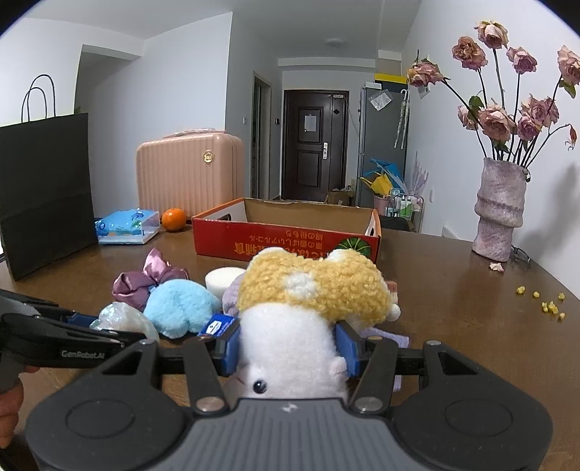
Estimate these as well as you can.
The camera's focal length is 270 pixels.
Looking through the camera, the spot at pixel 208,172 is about 0.621 m away.
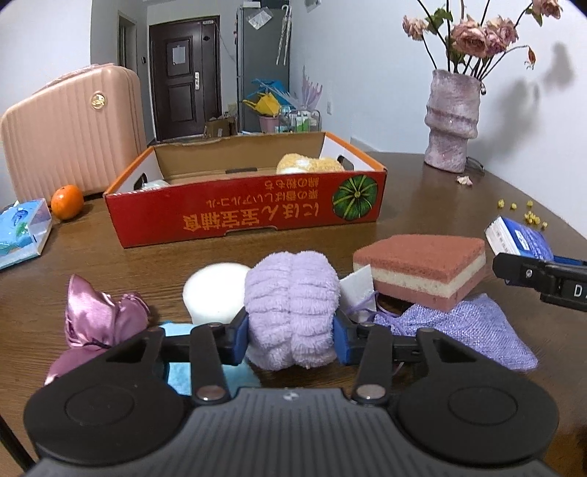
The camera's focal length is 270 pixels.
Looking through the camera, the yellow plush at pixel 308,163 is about 0.359 m away.
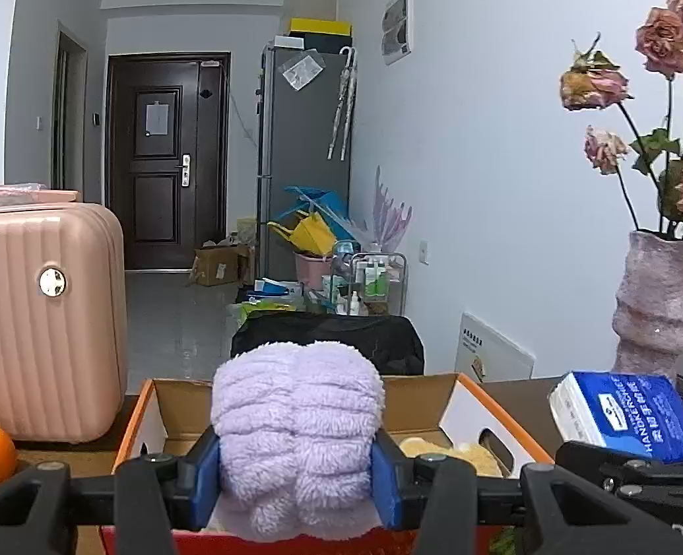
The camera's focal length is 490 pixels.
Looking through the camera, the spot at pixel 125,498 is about 0.078 m away.
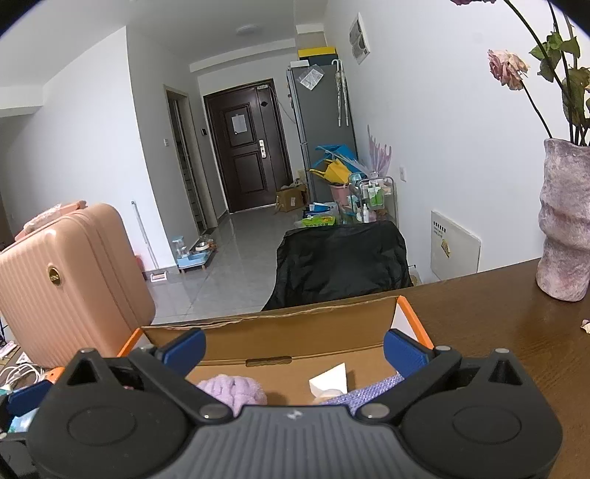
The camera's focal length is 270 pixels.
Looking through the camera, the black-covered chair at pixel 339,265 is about 1.062 m away.
